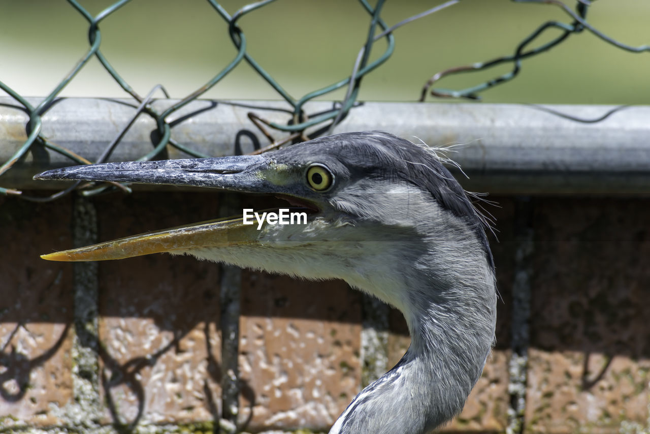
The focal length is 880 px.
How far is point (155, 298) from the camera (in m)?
0.442
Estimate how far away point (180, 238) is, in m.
0.343
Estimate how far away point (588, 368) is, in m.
0.462
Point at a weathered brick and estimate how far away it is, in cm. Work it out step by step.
Location: (158, 320)
Opposite edges: (151, 193), (164, 422)
Size in pixels = √((164 - 151)² + (422 - 193)²) = 229 px
Real size ≈ 11.5 cm
Distance from the camera = focal length × real size / size in pixels = 880 × 11.5 / 229 = 44.2 cm
